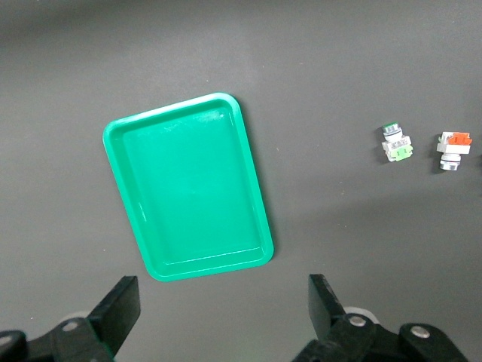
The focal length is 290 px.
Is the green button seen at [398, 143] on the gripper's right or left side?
Right

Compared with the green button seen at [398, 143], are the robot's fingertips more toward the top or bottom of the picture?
Bottom

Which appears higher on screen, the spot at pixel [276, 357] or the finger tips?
The finger tips

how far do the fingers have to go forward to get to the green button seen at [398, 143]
13.0 in

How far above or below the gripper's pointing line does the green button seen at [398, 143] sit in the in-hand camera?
Up 4.0 in

